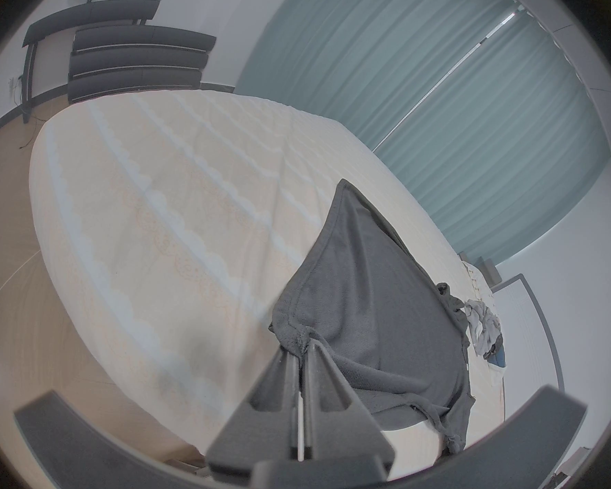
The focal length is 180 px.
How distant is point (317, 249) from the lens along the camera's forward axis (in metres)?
0.219

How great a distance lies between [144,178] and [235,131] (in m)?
0.193

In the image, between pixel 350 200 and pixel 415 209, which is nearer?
pixel 350 200

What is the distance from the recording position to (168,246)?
0.122 m

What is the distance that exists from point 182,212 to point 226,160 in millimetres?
111

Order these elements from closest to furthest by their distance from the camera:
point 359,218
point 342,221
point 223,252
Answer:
point 223,252
point 342,221
point 359,218

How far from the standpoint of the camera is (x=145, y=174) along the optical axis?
5.33 inches

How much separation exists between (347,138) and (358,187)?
0.602 meters

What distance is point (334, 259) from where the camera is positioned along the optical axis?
0.746ft

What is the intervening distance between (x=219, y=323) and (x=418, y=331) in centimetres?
30.8

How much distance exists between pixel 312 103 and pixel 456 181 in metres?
1.429

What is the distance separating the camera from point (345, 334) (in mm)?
168

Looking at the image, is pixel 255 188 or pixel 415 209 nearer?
pixel 255 188

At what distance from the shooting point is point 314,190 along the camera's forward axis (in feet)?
0.976

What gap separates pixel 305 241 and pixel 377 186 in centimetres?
49.9

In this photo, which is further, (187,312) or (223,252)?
(223,252)

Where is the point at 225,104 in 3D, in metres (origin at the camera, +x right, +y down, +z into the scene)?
(-0.173, -0.311, 0.312)

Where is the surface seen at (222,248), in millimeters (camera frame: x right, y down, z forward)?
(-75, 3, 151)

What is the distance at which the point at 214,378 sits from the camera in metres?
0.095

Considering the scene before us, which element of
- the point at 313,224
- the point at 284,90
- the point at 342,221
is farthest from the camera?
the point at 284,90

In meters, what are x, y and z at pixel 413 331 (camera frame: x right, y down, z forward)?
(0.178, 0.141, 0.247)

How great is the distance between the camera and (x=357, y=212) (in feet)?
1.132

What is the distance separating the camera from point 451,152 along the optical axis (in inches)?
43.34
